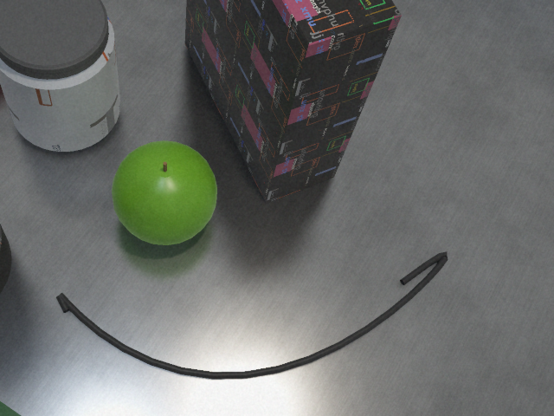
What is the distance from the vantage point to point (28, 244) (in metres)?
0.58

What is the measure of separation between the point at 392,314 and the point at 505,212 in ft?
0.44

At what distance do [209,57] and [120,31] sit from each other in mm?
99

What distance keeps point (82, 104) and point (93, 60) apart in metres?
0.04

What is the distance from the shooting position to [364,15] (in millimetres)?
449

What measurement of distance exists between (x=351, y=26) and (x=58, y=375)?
30.2 cm

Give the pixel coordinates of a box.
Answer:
(290, 79)

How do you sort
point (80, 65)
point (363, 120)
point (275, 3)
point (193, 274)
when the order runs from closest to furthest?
point (275, 3) → point (80, 65) → point (193, 274) → point (363, 120)

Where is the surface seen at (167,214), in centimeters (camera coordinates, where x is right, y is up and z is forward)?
(-7.4, -0.4, 53.8)

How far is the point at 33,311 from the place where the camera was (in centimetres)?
55.8

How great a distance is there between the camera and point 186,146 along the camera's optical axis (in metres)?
0.56

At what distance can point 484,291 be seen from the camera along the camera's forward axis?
0.61m

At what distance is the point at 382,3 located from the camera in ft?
1.49

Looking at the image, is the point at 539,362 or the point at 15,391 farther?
the point at 539,362

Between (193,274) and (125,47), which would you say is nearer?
(193,274)

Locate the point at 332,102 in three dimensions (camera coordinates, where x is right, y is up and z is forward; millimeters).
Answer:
(36, 67, 512)

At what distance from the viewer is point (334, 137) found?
56.3cm

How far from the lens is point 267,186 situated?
23.55 inches
